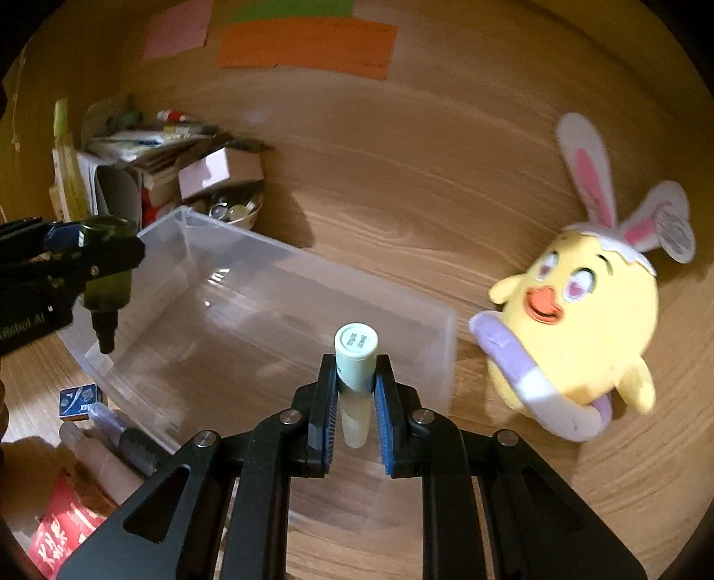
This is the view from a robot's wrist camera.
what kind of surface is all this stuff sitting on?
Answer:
a wood-grain tabletop
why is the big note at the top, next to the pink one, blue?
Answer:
It isn't blue, the big note next to the pink one is orange.
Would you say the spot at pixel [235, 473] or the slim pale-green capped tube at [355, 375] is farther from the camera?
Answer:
The slim pale-green capped tube at [355, 375]
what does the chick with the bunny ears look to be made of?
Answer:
soft plush fabric
